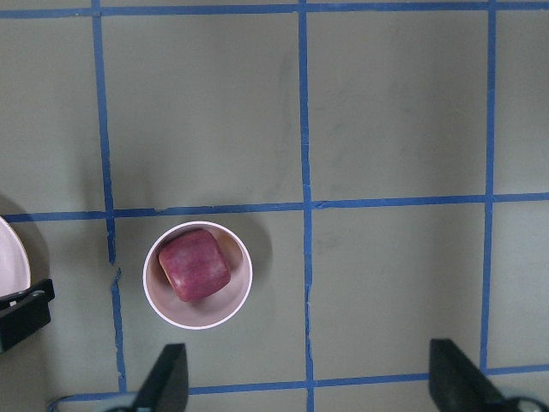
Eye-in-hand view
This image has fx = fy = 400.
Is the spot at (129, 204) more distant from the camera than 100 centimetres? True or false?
false

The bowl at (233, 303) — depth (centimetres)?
46.6 centimetres

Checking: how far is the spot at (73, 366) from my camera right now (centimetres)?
50.6 centimetres

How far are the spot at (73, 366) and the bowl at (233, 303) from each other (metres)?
0.231 metres

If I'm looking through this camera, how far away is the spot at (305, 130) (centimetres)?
48.8 centimetres

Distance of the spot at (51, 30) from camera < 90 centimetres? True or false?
true

